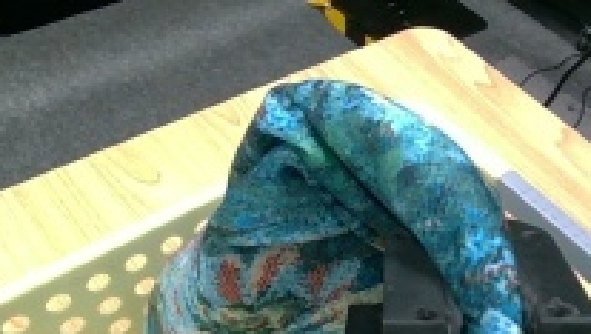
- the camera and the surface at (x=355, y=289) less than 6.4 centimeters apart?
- No
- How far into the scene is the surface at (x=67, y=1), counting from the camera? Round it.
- 148 centimeters
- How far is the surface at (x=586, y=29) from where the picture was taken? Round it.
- 155 centimeters
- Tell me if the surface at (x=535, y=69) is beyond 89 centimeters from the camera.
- Yes
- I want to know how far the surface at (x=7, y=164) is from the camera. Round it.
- 125 centimeters
